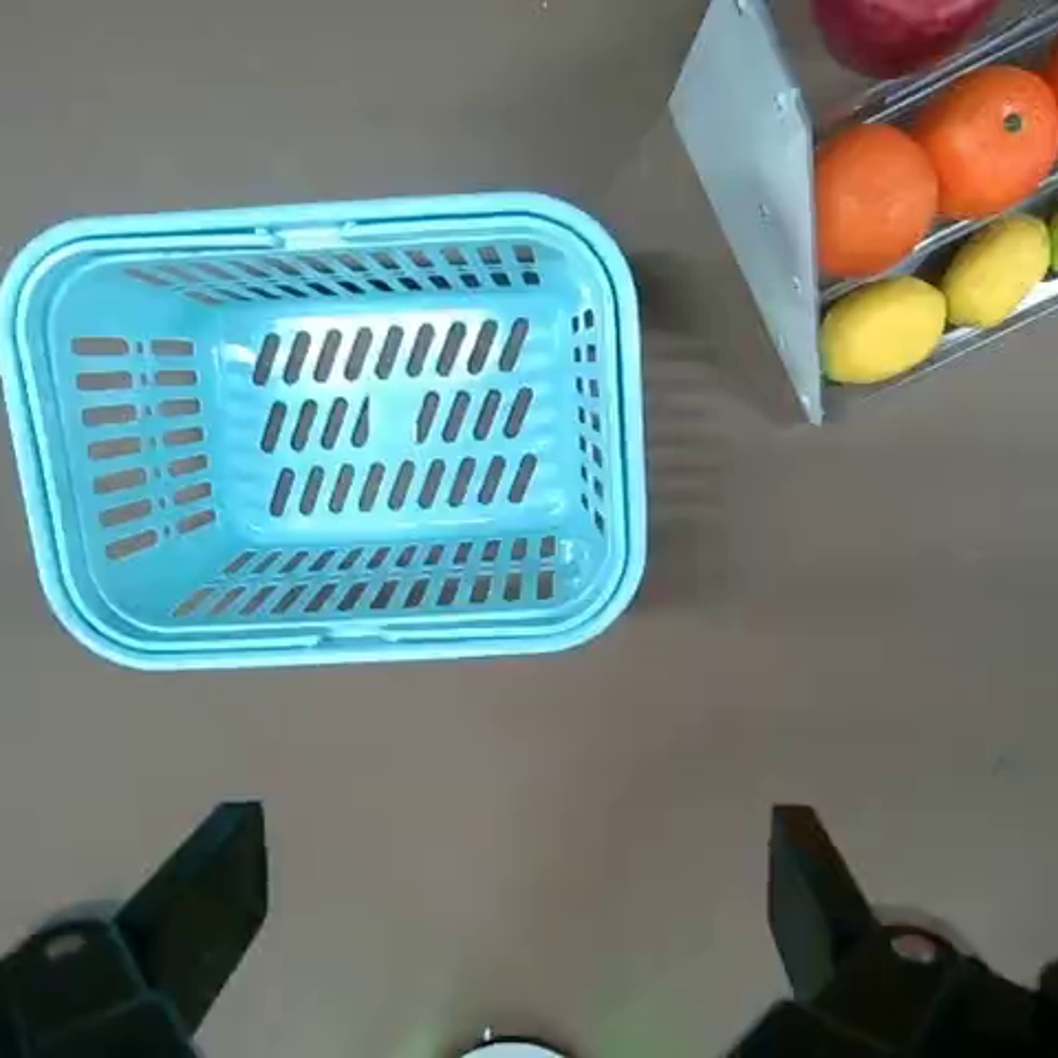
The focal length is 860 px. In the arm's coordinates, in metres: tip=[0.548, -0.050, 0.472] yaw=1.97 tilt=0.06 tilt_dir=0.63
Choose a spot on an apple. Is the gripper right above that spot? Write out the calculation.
Apple: pixel (880, 38)
Going straight down, the gripper lands at: (559, 495)
Gap right in the picture ≈ 0.133 m
Gap up in the picture ≈ 0.214 m
Picture right, in the arm's axes = (cos(yaw), sin(yaw)) = (cos(1.97), sin(1.97)) = (-0.389, 0.921)
Picture up, in the arm's axes = (-sin(yaw), cos(yaw)) = (-0.921, -0.389)
Move = gap right × picture right + gap up × picture up = 0.133 × (-0.389, 0.921) + 0.214 × (-0.921, -0.389) = (-0.249, 0.039) m
New position = tip + move = (0.548, -0.050) + (-0.249, 0.039) = (0.299, -0.011) m
Distance to move = √((-0.249)² + 0.039²) = 0.252 m
Lined up (within 0.02 m)? 0.252 ≥ 0.02, so no
